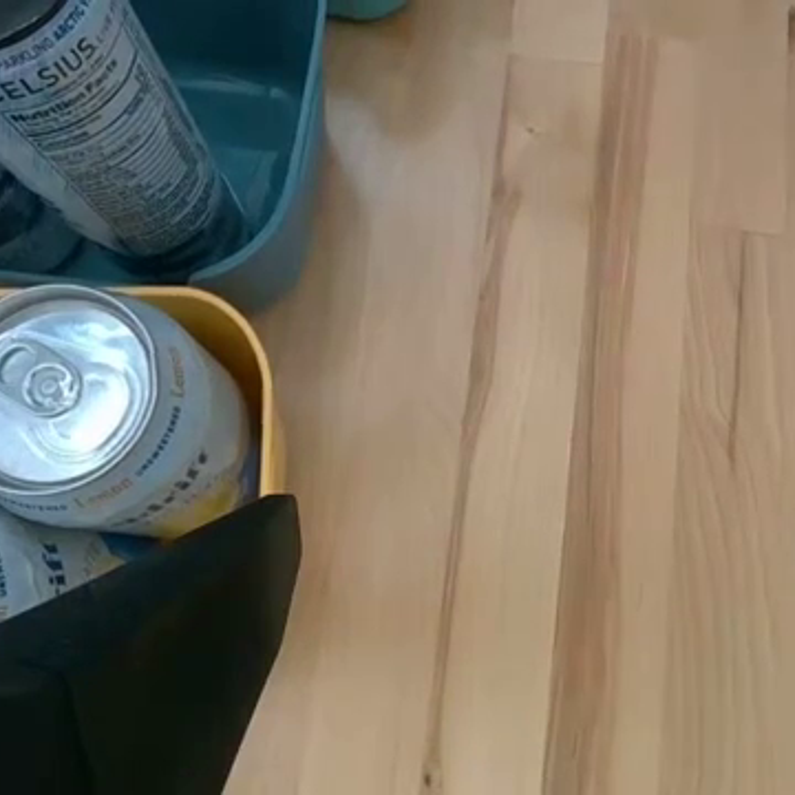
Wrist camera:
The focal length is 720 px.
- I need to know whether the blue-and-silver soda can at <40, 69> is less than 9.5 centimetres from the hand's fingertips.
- no
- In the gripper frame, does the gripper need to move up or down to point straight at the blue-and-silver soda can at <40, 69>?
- up
